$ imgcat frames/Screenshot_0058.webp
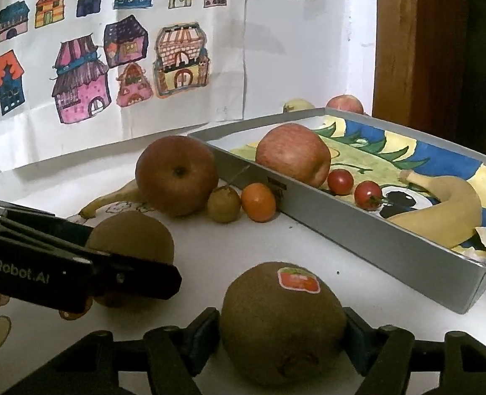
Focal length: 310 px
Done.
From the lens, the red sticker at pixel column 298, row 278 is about 11 cm away.
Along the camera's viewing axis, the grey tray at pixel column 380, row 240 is 18 cm out.
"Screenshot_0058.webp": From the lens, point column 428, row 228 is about 18 cm away.
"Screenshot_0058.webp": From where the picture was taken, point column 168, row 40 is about 38 cm away.
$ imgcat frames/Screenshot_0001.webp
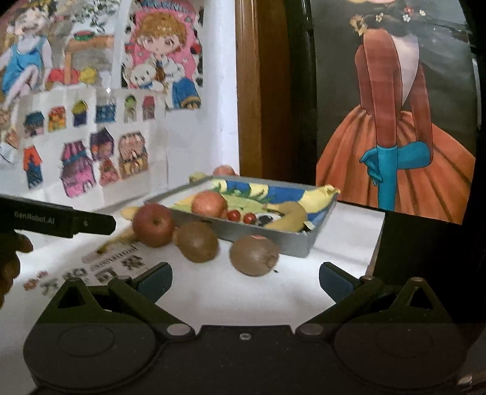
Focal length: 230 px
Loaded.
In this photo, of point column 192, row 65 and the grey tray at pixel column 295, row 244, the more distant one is point column 192, row 65.
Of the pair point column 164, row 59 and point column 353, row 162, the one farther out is point column 353, row 162.
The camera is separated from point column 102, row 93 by 37 cm.
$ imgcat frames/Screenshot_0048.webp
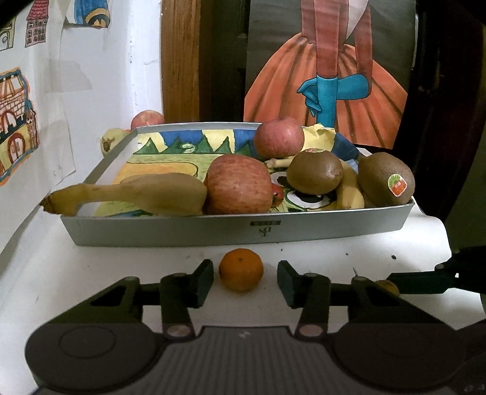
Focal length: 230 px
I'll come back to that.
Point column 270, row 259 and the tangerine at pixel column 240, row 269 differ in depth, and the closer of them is the tangerine at pixel column 240, row 269.
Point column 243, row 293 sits 15 cm from the camera.
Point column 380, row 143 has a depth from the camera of 72 cm.
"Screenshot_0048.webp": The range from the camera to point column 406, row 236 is 21 cm.
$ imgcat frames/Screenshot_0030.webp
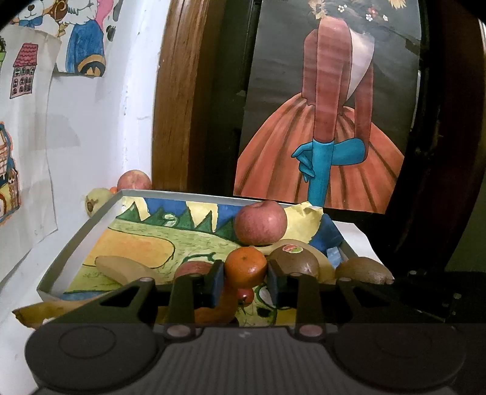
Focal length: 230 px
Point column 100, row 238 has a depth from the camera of 27 cm.
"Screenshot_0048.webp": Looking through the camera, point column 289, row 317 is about 14 cm away.
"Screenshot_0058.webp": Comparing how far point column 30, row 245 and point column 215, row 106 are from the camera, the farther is point column 215, row 106.
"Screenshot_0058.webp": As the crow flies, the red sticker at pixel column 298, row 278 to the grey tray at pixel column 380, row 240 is 9 cm.
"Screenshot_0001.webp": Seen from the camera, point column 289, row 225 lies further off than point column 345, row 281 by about 25 cm.
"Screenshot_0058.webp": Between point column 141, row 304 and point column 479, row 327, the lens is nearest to point column 479, row 327.
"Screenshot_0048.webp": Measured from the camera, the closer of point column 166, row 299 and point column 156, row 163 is point column 166, row 299.
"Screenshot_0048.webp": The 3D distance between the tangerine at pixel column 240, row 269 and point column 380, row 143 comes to 83 cm.
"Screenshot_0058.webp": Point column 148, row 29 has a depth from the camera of 37 cm.
